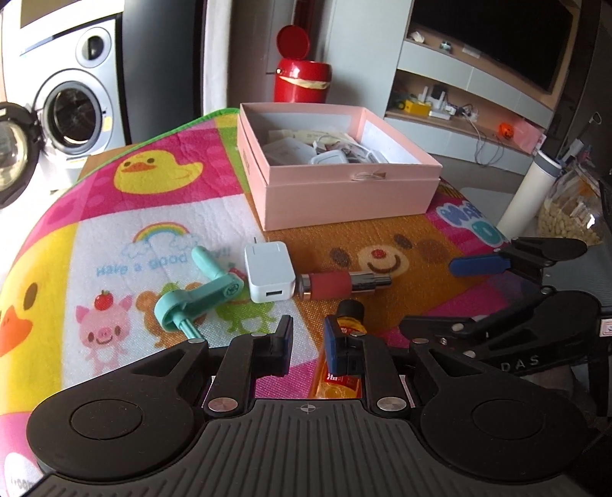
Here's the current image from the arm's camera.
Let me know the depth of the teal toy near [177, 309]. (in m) 0.175 meters
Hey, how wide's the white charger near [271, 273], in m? 0.035 meters
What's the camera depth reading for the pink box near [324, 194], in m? 0.265 meters
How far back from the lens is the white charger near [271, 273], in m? 0.211 meters
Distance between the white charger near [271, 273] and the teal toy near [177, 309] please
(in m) 0.074 meters
